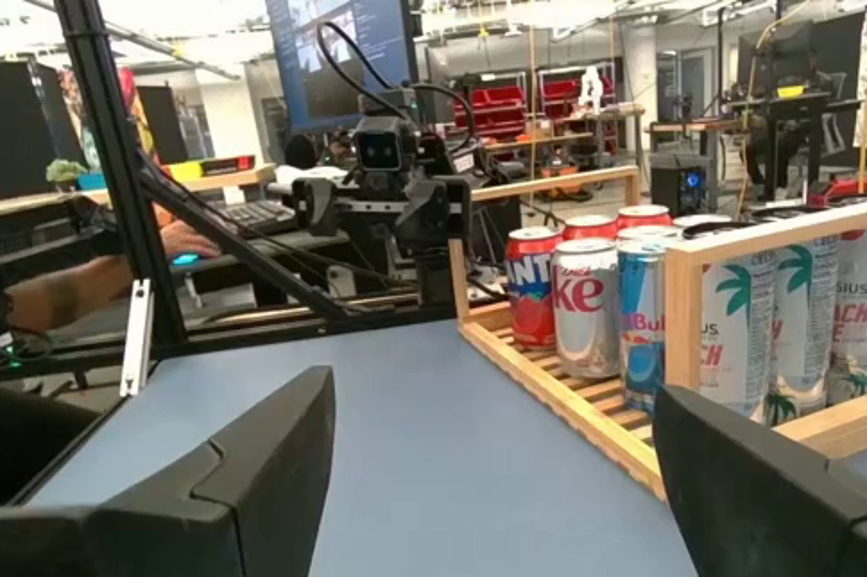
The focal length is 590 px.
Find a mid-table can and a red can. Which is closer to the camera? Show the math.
Mid-table can: pixel (640, 255), depth ≈ 42.8 cm
Red can: pixel (593, 226), depth ≈ 55.3 cm
Compare the depths: 42.8 < 55.3
Closer to the camera: mid-table can
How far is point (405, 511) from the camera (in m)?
0.391
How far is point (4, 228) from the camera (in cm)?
82.9
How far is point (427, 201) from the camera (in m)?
0.565
